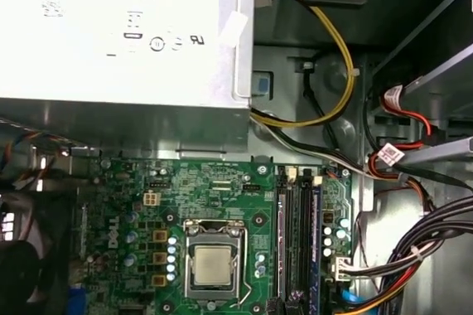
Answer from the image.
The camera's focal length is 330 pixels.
Operator: I'm about to grab the silver CPU socket. How wide is it?
a) 0.05 m
b) 0.03 m
c) 0.02 m
Robot: a
Operator: Which is nearest the camera out of the silver CPU socket and the metal power supply box at x=135, y=65?
a) the silver CPU socket
b) the metal power supply box
Robot: b
